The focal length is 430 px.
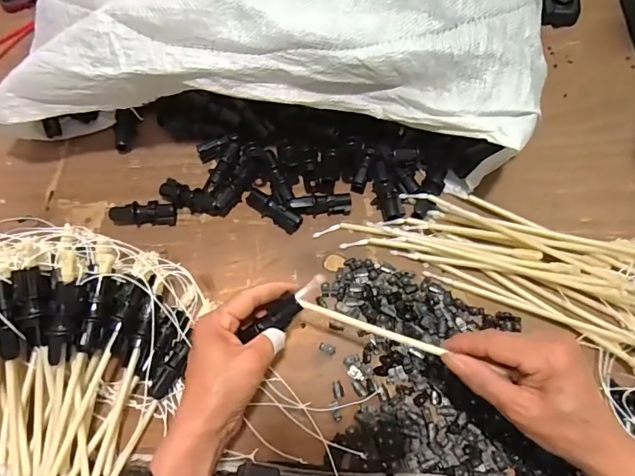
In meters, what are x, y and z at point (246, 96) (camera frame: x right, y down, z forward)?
(-0.067, -0.132, 0.405)

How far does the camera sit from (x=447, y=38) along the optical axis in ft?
1.293

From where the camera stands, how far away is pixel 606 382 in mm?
384

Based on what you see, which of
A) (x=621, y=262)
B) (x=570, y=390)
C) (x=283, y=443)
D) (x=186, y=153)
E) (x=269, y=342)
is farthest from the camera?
(x=186, y=153)

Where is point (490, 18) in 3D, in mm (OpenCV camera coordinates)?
(162, -205, 405)

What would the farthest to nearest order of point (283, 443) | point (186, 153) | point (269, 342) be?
1. point (186, 153)
2. point (283, 443)
3. point (269, 342)

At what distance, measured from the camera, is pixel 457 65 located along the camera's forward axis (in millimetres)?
394

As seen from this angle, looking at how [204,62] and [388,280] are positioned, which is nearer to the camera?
[204,62]

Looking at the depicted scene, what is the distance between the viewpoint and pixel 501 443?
14.57 inches

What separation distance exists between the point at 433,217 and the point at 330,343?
173 millimetres

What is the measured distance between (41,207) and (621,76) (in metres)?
0.692

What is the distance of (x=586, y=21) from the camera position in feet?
1.827

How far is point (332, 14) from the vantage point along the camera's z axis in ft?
1.257

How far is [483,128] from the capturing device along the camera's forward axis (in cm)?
37.9

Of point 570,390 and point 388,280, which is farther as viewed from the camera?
point 388,280

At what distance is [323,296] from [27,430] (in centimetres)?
27.9

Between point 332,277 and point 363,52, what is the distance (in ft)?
0.706

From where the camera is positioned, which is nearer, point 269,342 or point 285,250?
point 269,342

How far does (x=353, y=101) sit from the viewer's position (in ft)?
1.418

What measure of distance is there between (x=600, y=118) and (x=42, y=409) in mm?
652

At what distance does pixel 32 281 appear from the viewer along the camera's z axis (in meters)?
0.355

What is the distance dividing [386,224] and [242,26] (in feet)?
0.761

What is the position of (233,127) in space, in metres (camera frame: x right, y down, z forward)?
(-0.094, -0.124, 0.486)
